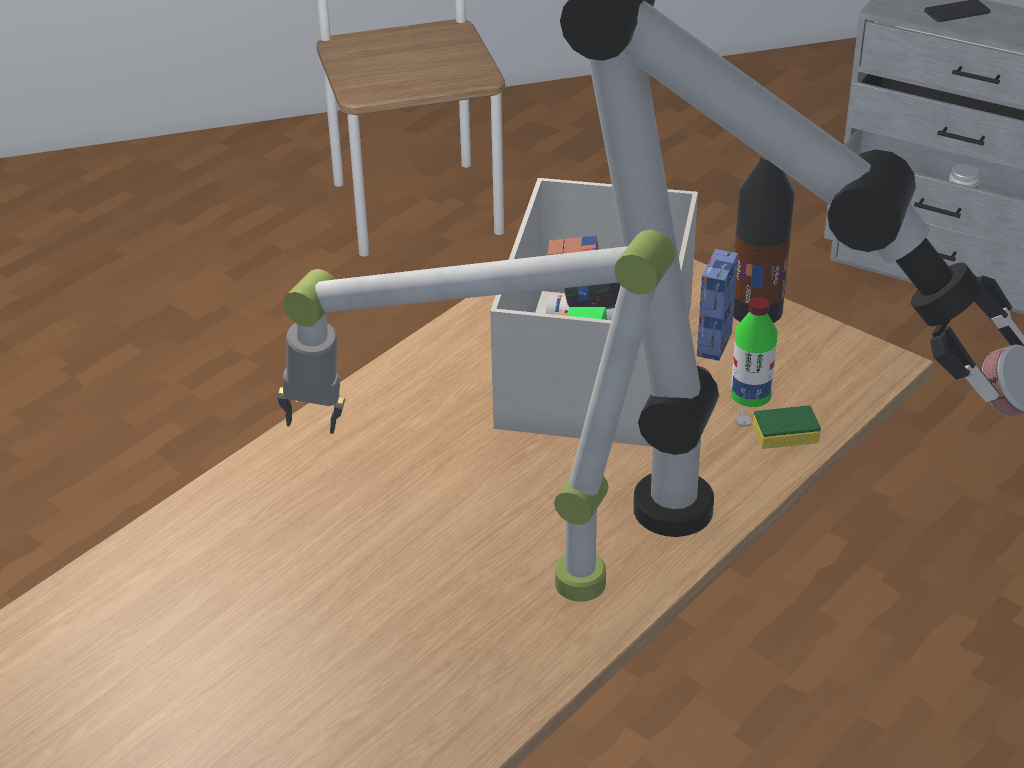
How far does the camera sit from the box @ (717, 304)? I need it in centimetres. about 265 cm
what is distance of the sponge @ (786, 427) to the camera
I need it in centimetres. about 253 cm
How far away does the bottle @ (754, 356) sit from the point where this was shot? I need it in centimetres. about 256 cm
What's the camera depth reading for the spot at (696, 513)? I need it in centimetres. about 237 cm
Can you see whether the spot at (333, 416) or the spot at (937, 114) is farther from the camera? the spot at (937, 114)
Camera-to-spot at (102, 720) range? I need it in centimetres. about 214 cm
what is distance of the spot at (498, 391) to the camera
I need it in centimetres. about 254 cm
